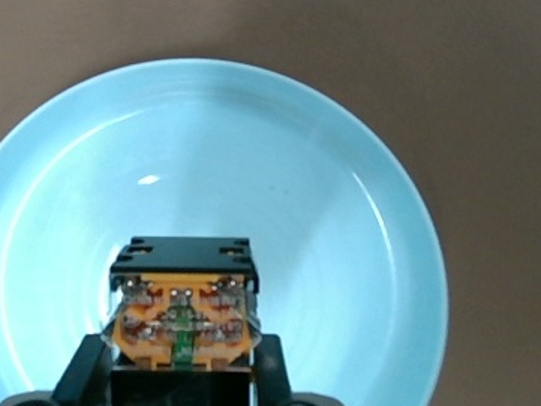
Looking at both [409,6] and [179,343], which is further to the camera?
[409,6]

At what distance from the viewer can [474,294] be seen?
9.51 inches

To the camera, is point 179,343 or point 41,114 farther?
point 41,114

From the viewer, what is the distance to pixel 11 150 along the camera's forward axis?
0.202 meters

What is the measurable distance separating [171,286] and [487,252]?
5.81 inches

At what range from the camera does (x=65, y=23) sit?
0.211 metres

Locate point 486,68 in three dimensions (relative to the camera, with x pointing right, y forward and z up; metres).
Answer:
(0.082, 0.228, 0.052)

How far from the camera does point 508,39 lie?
226 mm

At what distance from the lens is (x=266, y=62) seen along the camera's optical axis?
0.220 metres

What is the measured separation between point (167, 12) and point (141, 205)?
0.074 metres

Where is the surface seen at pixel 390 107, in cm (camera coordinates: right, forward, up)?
(4.6, 22.7, 3.7)

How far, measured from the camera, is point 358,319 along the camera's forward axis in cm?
23.1

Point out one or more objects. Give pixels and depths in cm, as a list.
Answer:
- orange switch (182,318): 13.9 cm
- light blue plate (32,235): 21.3 cm

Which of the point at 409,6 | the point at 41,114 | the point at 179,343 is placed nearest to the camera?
the point at 179,343

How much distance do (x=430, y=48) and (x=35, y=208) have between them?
162mm

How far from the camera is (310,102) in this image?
8.32 inches

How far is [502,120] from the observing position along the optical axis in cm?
23.1

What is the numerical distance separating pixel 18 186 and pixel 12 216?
12 mm
